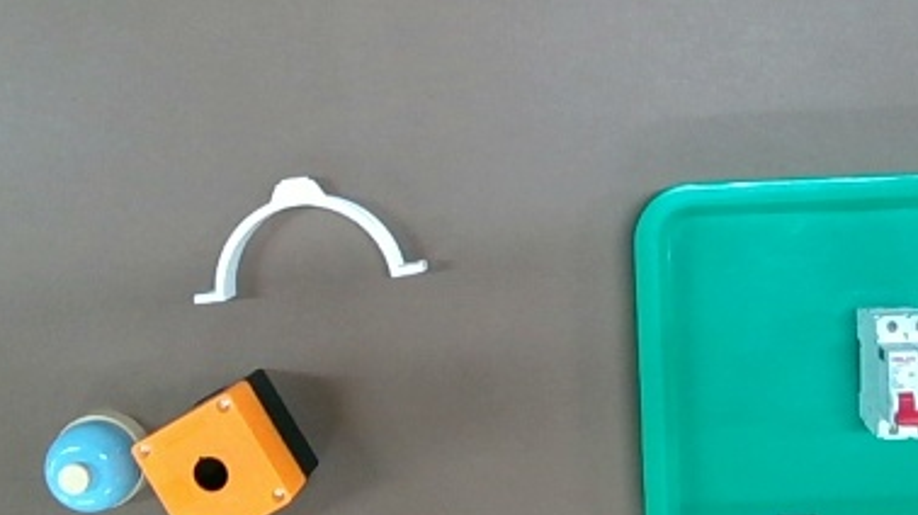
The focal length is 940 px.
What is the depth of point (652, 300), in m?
0.596
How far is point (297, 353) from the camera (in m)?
0.625
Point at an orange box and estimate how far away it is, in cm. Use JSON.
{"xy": [227, 453], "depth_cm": 56.4}
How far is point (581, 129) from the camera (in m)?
0.609
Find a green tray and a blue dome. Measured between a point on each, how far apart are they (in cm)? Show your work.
Green tray: at (698, 387), depth ≈ 61.6 cm
Blue dome: at (88, 467), depth ≈ 59.4 cm
Offset across the image ≈ 39.3 cm
Depth offset = 61.6 − 59.4 = 2.2 cm
Total distance = √(offset across the image² + depth offset²) = √(39.3² + 2.2²) = 39.4 cm
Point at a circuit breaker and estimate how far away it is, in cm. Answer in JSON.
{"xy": [902, 372], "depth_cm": 54.4}
